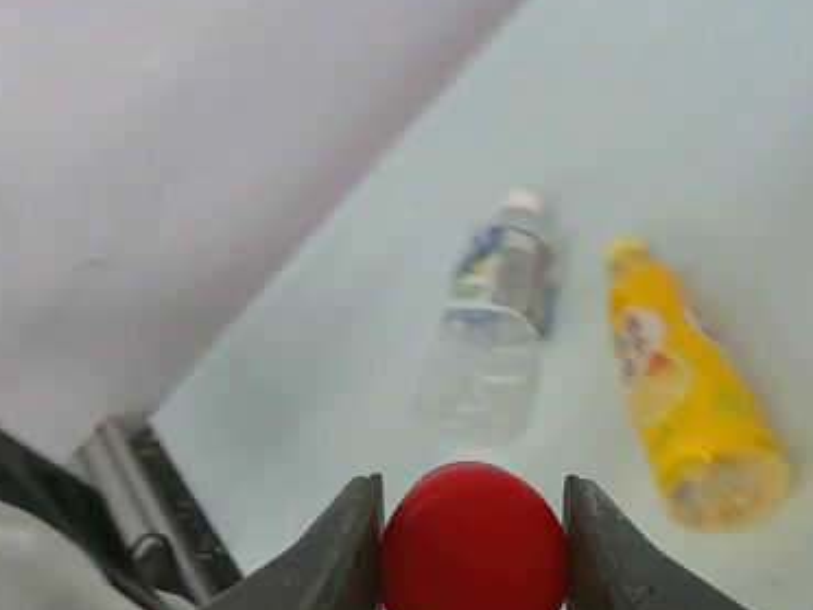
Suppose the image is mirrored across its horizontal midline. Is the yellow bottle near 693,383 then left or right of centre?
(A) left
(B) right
B
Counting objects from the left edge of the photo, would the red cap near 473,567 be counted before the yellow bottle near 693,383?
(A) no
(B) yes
B
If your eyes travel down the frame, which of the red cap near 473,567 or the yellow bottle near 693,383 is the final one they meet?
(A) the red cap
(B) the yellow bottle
A
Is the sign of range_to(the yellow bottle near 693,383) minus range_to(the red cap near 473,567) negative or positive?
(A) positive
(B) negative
A
